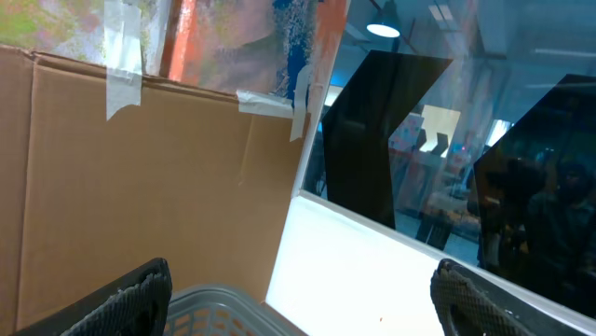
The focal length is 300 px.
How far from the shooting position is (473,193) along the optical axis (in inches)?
26.12

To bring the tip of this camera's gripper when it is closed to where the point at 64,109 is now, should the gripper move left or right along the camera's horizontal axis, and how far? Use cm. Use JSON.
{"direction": "left", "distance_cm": 31.3}

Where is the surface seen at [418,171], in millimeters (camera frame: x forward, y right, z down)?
(730, 285, 7)

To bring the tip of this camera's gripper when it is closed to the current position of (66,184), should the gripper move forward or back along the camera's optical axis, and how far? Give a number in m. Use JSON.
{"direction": "forward", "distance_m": 0.330}

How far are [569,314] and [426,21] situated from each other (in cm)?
67.2

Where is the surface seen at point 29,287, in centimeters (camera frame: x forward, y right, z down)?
(43.2, -39.1, 17.2)

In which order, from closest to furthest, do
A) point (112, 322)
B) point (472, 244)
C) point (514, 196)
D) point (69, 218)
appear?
point (112, 322), point (69, 218), point (514, 196), point (472, 244)

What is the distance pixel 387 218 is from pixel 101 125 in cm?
64.7

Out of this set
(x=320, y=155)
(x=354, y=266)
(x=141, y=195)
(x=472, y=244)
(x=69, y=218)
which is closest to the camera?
(x=69, y=218)

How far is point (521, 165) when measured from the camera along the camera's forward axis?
0.61m

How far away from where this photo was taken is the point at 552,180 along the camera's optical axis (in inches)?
22.98

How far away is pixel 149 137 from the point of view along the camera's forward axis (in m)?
0.50

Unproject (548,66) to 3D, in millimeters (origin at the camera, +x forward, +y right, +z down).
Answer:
(582, 481, -197)

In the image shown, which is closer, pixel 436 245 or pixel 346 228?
pixel 436 245

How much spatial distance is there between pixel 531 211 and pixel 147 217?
2.443ft

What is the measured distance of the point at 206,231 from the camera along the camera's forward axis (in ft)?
2.19

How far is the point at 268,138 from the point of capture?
734mm

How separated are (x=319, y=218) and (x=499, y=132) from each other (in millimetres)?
486

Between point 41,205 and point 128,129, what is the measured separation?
0.15 metres

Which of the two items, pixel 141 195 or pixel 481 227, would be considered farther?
pixel 481 227

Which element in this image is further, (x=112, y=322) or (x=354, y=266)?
(x=354, y=266)

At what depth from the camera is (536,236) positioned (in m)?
0.60

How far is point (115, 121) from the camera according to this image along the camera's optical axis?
45.1 centimetres

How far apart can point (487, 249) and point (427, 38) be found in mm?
496

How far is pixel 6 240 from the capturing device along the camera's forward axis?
1.292ft

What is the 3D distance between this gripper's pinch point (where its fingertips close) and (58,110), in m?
0.45

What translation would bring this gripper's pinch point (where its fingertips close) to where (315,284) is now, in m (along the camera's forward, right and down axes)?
(0.773, 0.043, 0.298)
